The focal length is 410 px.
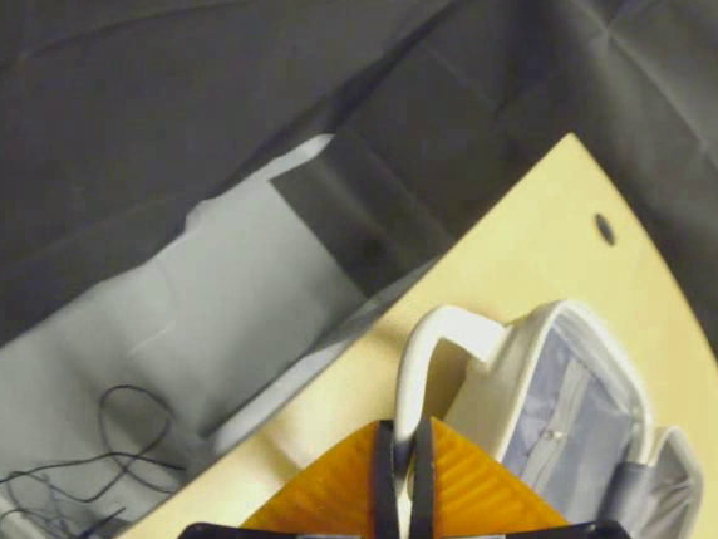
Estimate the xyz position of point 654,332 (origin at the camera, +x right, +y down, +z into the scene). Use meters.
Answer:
(0.464, 0.119, 0.504)

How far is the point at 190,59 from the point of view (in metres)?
0.485

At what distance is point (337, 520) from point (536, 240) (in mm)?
444

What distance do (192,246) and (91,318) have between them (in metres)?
0.411

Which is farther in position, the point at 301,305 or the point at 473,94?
the point at 301,305

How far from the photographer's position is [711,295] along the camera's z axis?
72.5cm

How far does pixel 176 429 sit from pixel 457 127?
121.2cm

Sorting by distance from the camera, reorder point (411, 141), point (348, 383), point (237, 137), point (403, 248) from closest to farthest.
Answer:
point (348, 383) < point (237, 137) < point (411, 141) < point (403, 248)

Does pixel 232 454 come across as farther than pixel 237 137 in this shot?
No

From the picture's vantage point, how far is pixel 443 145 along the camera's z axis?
109.2cm

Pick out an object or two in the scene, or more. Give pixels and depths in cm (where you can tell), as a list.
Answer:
- open case (570, 413)
- handle (414, 378): 13.7 cm

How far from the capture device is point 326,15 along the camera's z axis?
58.1 cm

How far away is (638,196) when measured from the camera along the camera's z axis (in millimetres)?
771

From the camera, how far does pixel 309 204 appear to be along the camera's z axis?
1.460m

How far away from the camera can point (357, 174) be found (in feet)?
4.560

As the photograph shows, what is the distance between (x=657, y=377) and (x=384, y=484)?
59.2 centimetres

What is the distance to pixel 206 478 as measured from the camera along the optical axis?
0.680 feet

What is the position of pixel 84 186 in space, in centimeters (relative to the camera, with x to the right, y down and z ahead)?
(-47.9, -15.4, 56.1)
